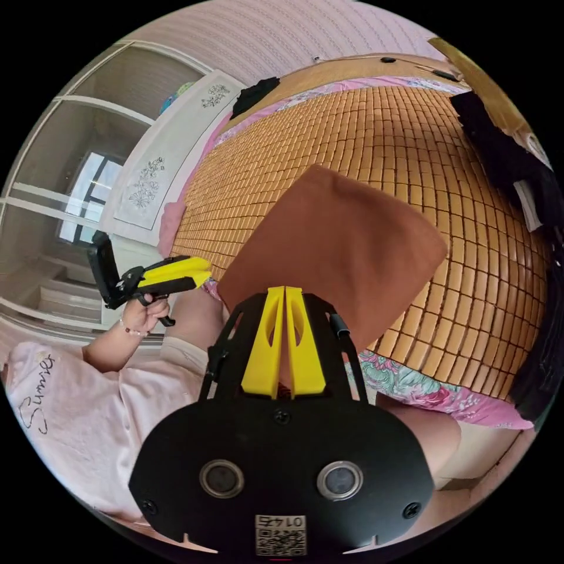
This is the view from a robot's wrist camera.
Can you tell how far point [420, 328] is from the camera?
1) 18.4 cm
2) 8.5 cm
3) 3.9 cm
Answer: 1
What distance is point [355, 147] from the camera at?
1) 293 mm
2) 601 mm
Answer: 1
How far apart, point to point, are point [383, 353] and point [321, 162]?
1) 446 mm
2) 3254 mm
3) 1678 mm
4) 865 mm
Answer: 1
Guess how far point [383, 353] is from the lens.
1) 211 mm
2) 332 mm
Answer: 1
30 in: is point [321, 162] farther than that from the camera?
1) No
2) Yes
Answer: 1
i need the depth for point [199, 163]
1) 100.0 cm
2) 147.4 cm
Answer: 1
